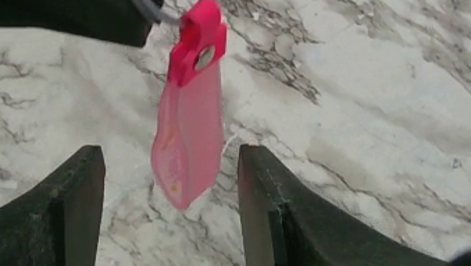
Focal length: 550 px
how far ahead along the gripper direction is the pink tag at (188,144)
=> roughly 0.8 centimetres
How far should you strafe to line up with the pink tag at (188,144)?
=> right 0.5 centimetres
